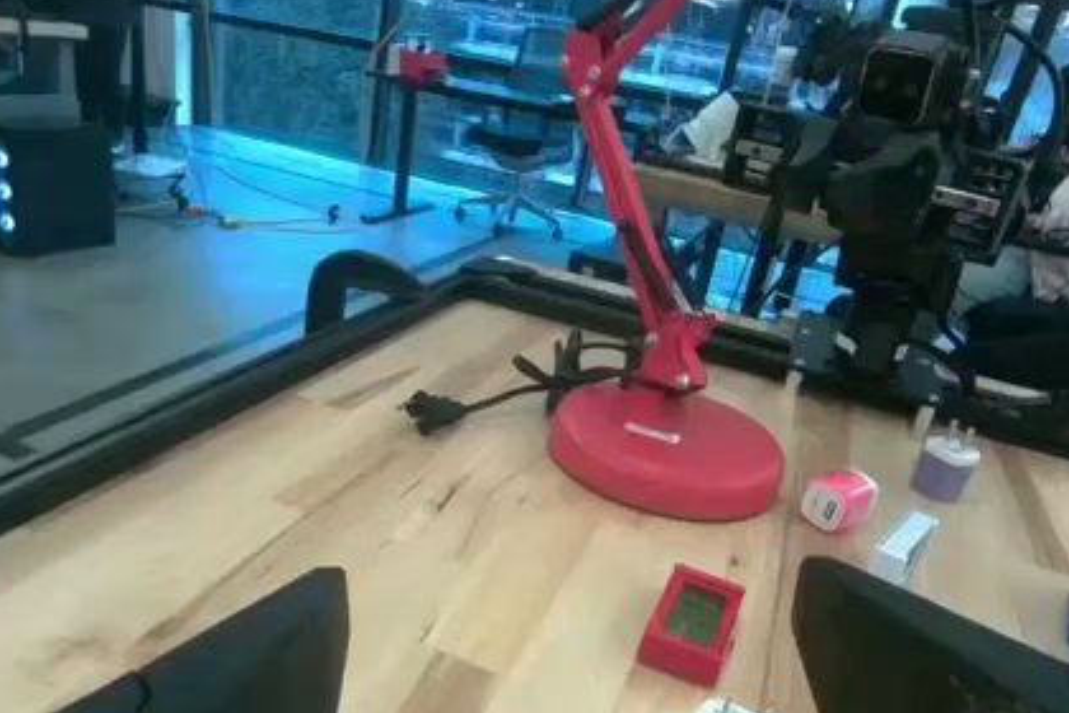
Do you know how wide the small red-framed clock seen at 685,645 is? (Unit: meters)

0.034 meters

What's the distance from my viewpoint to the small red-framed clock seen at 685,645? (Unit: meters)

0.343 meters

